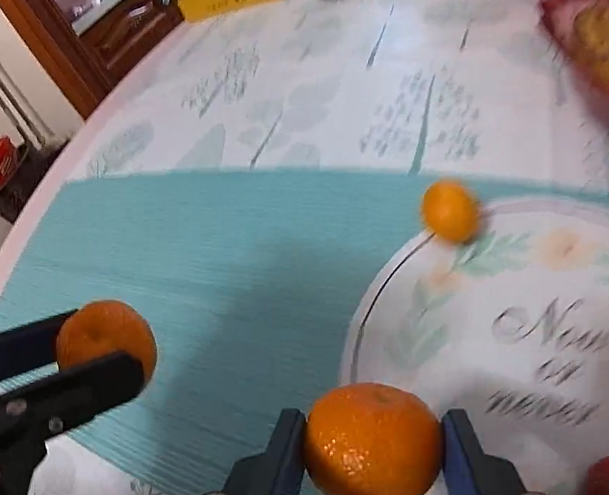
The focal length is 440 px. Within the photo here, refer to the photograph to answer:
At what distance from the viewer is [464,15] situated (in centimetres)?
38.2

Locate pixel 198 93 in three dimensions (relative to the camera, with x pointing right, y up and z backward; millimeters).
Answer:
(-119, 169, -446)

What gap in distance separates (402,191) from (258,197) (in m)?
0.101

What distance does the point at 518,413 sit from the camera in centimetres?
16.7

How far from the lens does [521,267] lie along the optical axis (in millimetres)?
208

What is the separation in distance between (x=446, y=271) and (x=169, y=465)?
18.8 cm

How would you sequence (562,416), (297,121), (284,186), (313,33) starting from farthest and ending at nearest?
(313,33) → (297,121) → (284,186) → (562,416)

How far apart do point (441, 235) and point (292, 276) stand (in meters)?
0.089

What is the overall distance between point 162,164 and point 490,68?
296 millimetres

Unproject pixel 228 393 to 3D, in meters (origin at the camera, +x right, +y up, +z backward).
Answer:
(-0.043, -0.078, -0.226)

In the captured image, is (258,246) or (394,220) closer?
(394,220)

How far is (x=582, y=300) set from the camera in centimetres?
18.5

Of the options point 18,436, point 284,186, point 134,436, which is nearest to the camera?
point 18,436

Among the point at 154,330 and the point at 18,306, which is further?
the point at 18,306

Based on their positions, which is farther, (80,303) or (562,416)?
(80,303)

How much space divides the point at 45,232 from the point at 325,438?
0.434m

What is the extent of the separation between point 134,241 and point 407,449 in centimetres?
29.7

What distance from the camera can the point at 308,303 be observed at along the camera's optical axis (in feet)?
0.793

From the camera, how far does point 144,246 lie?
0.325m

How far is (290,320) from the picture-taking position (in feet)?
0.784

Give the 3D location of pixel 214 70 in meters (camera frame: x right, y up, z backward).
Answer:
(-0.109, 0.205, -0.469)

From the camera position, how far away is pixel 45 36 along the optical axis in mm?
990

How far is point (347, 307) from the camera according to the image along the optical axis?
0.231m
